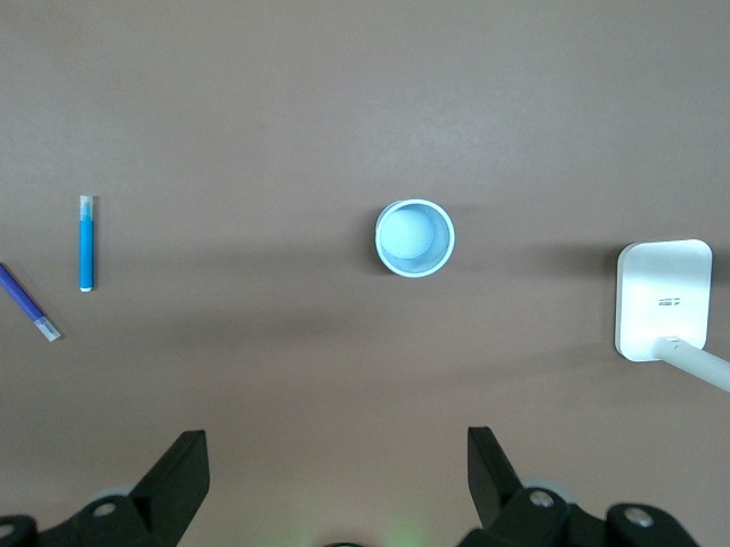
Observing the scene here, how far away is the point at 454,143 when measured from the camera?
57.4 centimetres

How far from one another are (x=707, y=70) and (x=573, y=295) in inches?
12.90

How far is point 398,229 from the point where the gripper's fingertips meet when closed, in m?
0.444

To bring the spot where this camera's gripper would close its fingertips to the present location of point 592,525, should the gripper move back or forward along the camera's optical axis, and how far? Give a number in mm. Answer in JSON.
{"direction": "back", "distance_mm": 63}

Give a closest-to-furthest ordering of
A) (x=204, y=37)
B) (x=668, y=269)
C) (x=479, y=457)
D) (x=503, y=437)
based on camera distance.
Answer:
(x=479, y=457), (x=204, y=37), (x=668, y=269), (x=503, y=437)

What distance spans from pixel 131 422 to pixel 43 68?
19.56 inches

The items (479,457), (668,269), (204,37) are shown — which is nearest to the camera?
(479,457)

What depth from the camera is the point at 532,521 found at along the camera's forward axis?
0.096 metres

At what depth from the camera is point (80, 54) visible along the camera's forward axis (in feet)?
1.819

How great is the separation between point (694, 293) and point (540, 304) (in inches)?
8.06

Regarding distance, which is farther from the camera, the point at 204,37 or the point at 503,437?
the point at 503,437

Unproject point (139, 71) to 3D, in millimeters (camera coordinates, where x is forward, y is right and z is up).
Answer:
(558, -291, 261)

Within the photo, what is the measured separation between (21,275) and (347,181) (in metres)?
0.475

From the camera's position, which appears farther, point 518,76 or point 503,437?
point 503,437

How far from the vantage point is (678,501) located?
675 mm

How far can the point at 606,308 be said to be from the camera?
24.24 inches

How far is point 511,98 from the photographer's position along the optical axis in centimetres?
56.3

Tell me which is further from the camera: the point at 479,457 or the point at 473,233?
the point at 473,233

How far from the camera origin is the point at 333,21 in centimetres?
54.6

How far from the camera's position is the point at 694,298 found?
1.955 feet

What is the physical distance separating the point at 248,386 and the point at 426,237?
0.334 meters

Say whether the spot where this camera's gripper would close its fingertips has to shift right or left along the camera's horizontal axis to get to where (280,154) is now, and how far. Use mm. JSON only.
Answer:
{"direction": "left", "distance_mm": 104}

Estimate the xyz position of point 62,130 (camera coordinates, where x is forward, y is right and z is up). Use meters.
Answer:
(0.573, -0.401, 0.190)

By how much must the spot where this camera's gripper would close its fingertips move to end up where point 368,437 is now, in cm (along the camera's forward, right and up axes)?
(49.3, 1.3, -18.2)

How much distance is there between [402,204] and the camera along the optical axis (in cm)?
50.3

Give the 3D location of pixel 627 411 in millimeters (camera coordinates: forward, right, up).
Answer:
(646, 384, -202)

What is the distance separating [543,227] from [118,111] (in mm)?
581
